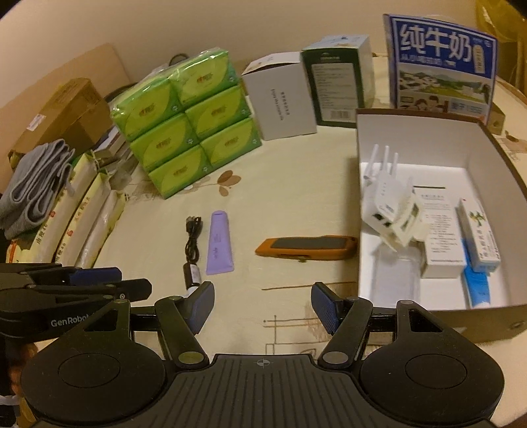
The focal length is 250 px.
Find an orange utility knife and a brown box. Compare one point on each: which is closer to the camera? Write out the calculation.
Orange utility knife: pixel (328, 247), depth ≈ 32.7 cm
Brown box: pixel (83, 118), depth ≈ 53.6 cm
Depths: 32.7 < 53.6
Answer: orange utility knife
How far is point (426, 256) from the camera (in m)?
0.254
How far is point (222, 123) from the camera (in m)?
0.493
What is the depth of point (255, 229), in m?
0.408
